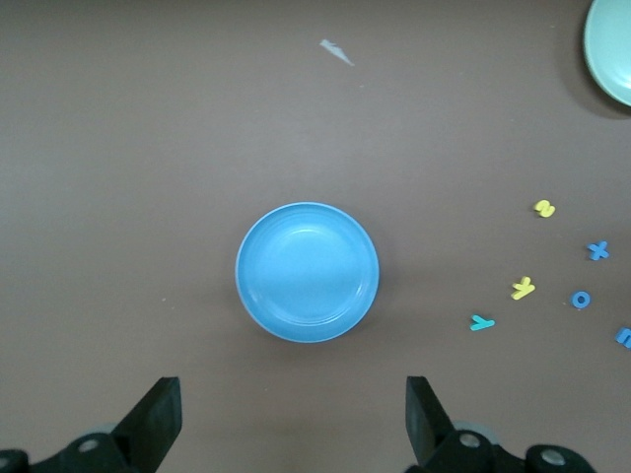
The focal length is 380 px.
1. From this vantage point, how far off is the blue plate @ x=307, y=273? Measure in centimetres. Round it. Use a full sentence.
Relative to the camera, the blue plate @ x=307, y=273 sits at a depth of 55cm.
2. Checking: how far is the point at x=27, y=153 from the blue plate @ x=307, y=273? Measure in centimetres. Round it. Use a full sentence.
In the real scene, the point at x=27, y=153 and the blue plate @ x=307, y=273 are separated by 44cm, point to point.
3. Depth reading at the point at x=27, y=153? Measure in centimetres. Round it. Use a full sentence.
Seen from the camera, the point at x=27, y=153 lies at a depth of 54cm.
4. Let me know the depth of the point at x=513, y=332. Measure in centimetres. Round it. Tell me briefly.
The point at x=513, y=332 appears at a camera distance of 56cm.
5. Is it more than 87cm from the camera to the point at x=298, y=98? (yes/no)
no
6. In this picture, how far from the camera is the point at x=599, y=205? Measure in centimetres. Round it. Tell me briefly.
The point at x=599, y=205 is at a depth of 54cm.
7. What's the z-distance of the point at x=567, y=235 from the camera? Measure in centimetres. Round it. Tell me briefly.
The point at x=567, y=235 appears at a camera distance of 54cm.
